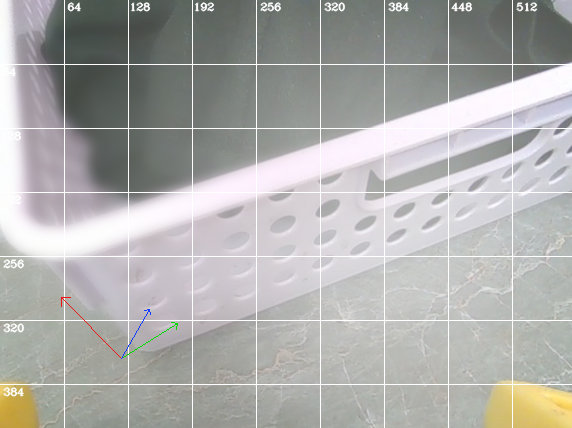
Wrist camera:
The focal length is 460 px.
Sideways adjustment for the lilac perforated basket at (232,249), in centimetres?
left by 0.8 centimetres
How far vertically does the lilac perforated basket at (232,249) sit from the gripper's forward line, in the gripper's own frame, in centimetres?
up by 1.0 centimetres
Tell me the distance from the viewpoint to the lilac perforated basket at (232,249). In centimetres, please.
around 13.4 centimetres
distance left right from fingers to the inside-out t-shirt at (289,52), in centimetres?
right by 1.0 centimetres
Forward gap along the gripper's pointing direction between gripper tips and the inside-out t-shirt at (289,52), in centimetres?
around 10.0 centimetres
